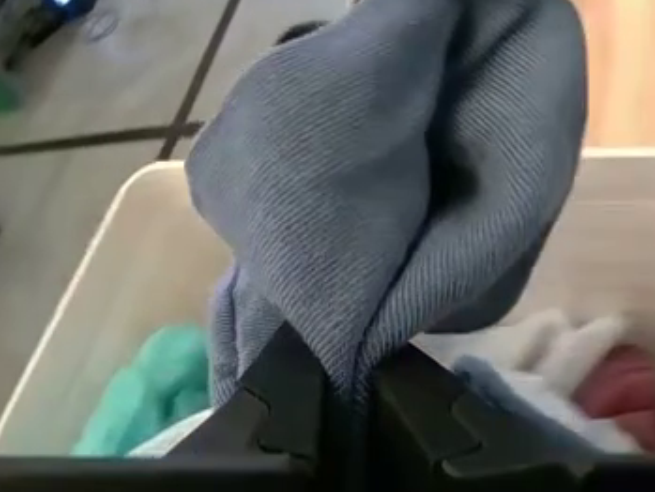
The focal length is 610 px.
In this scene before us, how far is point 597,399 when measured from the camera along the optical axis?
0.288 metres

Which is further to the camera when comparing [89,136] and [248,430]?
[89,136]

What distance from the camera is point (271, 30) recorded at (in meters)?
2.190

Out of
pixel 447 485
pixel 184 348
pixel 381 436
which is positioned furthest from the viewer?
pixel 184 348

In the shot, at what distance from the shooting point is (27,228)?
231.1 cm

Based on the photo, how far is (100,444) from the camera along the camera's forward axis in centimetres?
29.6

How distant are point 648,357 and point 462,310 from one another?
23.2 cm

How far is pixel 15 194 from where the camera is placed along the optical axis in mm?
2485

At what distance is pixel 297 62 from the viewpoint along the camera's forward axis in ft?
0.311

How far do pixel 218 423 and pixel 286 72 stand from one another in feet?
0.181

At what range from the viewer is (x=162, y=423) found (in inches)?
12.03

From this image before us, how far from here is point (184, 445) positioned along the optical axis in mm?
61

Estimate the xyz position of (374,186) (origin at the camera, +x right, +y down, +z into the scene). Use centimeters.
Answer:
(0.7, -0.9, 9.3)

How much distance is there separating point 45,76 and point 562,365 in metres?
3.153

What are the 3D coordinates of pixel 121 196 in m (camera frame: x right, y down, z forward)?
(-0.117, -0.028, 0.334)

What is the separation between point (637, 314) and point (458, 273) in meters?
0.224

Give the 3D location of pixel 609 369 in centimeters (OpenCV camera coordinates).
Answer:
(13.1, 5.8, 29.7)

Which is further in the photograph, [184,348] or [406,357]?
[184,348]

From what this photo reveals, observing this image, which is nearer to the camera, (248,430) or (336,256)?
(248,430)

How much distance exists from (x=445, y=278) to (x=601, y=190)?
16.1 cm

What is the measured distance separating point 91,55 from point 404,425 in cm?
309.5

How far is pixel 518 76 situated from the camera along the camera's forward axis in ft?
0.319

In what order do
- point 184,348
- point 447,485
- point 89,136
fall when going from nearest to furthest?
point 447,485, point 184,348, point 89,136
